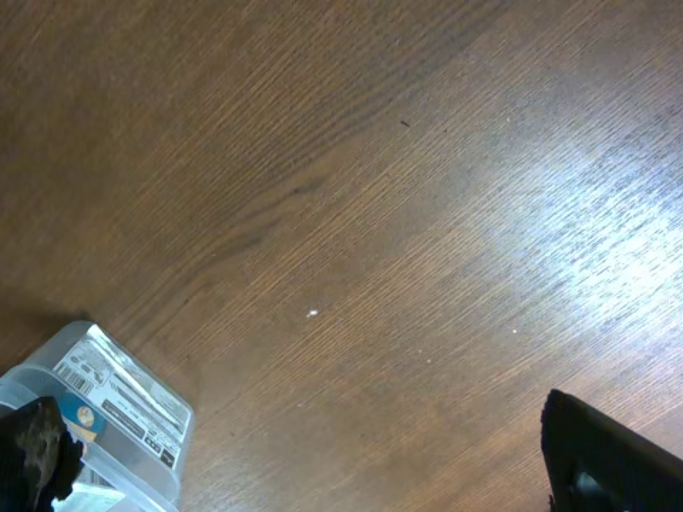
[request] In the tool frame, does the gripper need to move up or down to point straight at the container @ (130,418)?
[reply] Go down.
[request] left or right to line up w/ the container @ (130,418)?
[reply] Left, that's it.
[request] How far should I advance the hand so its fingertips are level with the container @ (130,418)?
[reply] 13.2 centimeters along the approach axis.
